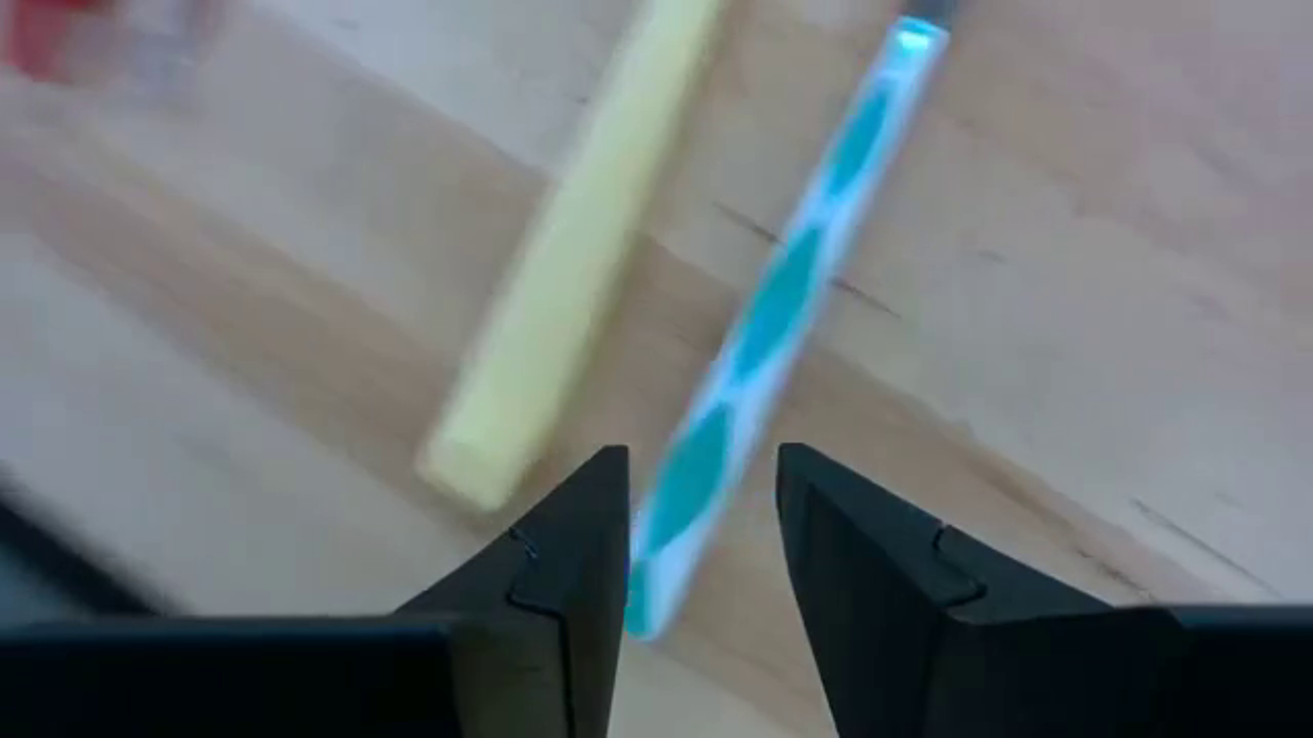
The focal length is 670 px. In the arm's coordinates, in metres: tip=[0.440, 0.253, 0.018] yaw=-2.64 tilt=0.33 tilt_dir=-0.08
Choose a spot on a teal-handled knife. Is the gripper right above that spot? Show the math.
Teal-handled knife: pixel (727, 419)
Going straight down, the gripper lands at: (729, 457)
Gap right in the picture ≈ -0.001 m
Gap up in the picture ≈ 0.007 m
Picture right, in the arm's axes = (cos(yaw), sin(yaw)) = (cos(-2.64), sin(-2.64)) = (-0.877, -0.481)
Picture up, in the arm's axes = (-sin(yaw), cos(yaw)) = (0.481, -0.877)
Move = gap right · picture right + gap up · picture up = -0.001 · (-0.877, -0.481) + 0.007 · (0.481, -0.877) = (0.004, -0.006) m
New position = tip + move = (0.440, 0.253) + (0.004, -0.006) = (0.444, 0.247) m
Length of the move = √(0.004² + (-0.006)²) = 0.007 m
Lined up (within 0.02 m)? 0.007 < 0.02, so yes
